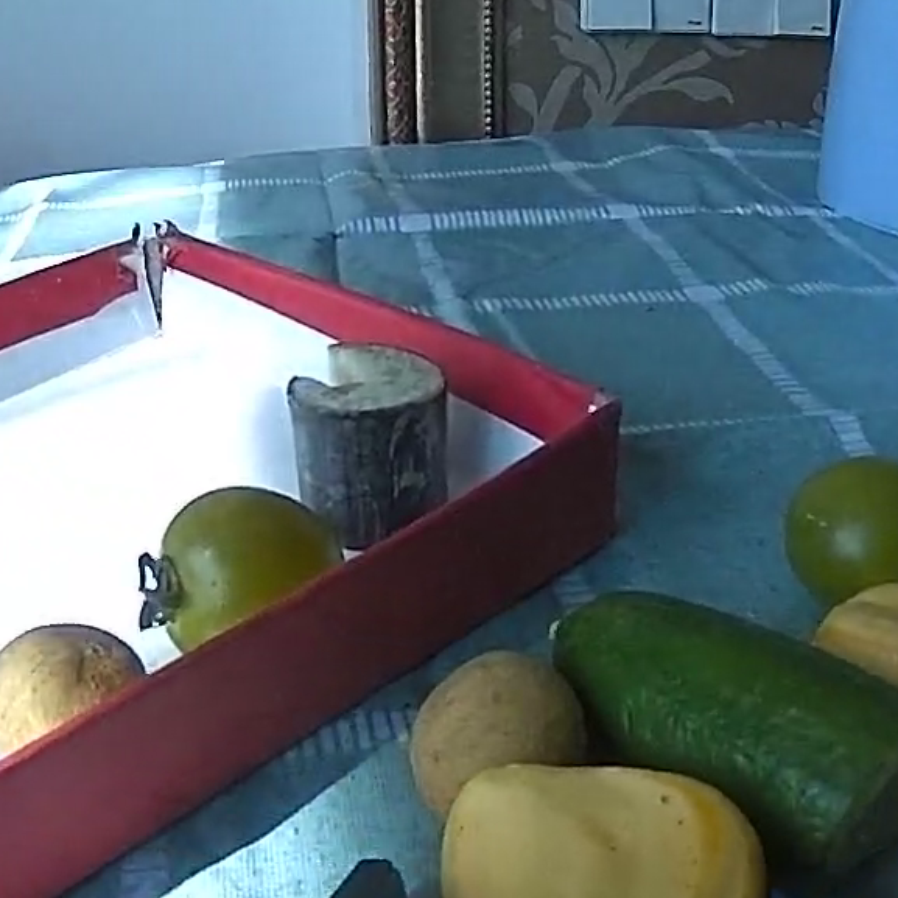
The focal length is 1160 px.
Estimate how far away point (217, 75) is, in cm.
63.9
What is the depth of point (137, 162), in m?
0.658
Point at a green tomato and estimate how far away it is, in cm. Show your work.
Position in the image: (243, 562)
Endpoints: (141, 607), (307, 508)
Apparent size = √((307 - 141)² + (607 - 508)²) = 193 px
Physical size ≈ 3.5 cm
Depth = focal length · physical size / apparent size = 1160 · 3.5 / 193 = 21.0 cm
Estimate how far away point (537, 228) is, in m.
0.458
